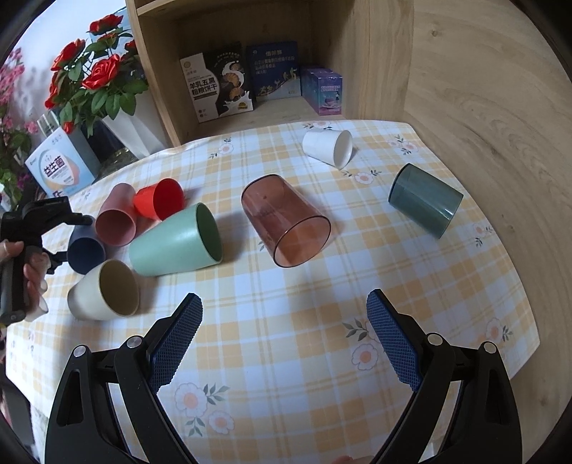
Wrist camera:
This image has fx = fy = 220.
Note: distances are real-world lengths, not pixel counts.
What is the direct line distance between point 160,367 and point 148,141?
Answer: The 3D distance between point 160,367 and point 148,141 comes to 51.6 cm.
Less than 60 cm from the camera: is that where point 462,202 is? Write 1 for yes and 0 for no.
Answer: 1
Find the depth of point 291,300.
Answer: From the viewpoint of this photo, point 291,300 is 22.7 cm away.
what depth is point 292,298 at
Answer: Measured from the camera, point 292,298 is 22.8 cm away.
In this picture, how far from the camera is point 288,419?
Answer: Point 288,419 has a depth from the camera of 15.4 cm.
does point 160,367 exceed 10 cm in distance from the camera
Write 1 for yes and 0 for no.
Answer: 0
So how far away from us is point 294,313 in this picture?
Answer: Relative to the camera, point 294,313 sits at a depth of 21.9 cm.
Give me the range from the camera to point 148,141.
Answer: From the lens, point 148,141 is about 41.3 cm away.
